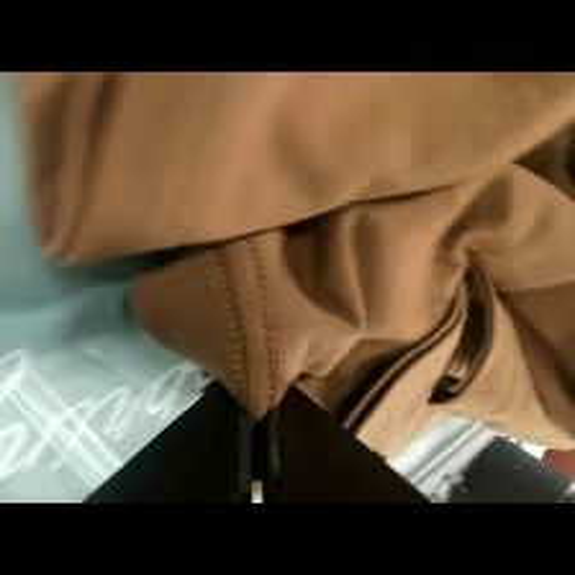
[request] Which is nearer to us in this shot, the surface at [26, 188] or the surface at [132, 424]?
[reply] The surface at [26, 188]
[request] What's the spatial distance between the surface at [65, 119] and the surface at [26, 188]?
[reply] Approximately 1.7 cm
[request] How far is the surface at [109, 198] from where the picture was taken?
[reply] Approximately 11.7 cm
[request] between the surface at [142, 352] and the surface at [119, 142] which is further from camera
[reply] The surface at [142, 352]
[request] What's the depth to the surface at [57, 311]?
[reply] Approximately 14.2 cm
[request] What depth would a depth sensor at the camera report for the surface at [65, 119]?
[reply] Approximately 11.3 cm
